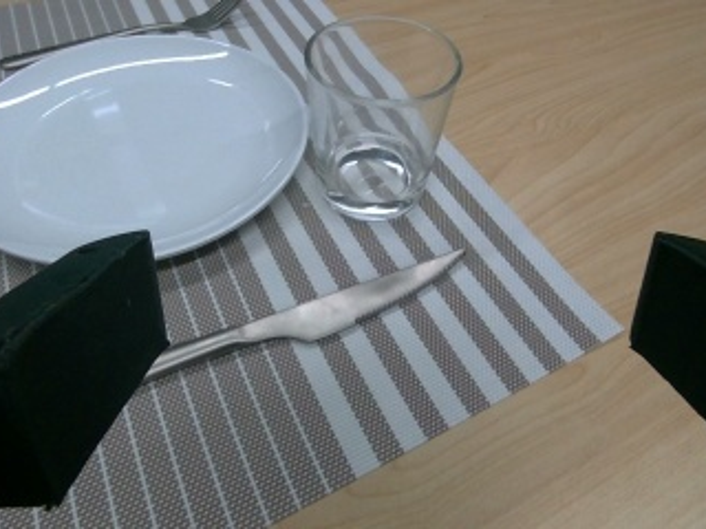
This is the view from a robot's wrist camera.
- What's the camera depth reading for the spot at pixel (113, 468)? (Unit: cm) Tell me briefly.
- Measured from the camera, the spot at pixel (113, 468) is 19.7 centimeters away.
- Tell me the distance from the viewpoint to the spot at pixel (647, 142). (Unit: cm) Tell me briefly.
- The z-distance from the camera to the spot at pixel (647, 142) is 32.6 centimeters.
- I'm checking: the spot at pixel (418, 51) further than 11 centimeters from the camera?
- yes
